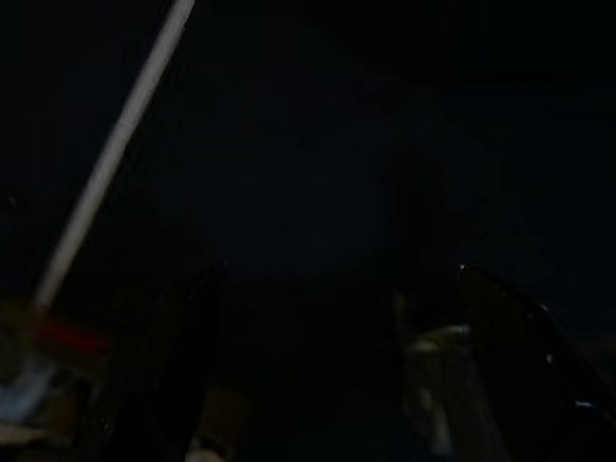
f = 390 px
Report the depth value at pixel (375,141). [inches]

19.3 inches or so.

What is the distance between the camera and pixel (290,253) in inches?

18.8 inches from the camera.

how far between pixel (551,364) and pixel (364,269)
[inches]

My estimate is 15.7 inches.

How much further from the lens than pixel (551,364) is pixel (423,124) in inches?

Just about 16.5 inches.

the depth at pixel (470,236) in inches?

The depth is 18.7 inches.

What's the z-distance of pixel (284,310) from the camera in inches?

Approximately 18.2 inches.

Depth estimate for pixel (364,269), please. [inches]

It's roughly 18.5 inches from the lens.

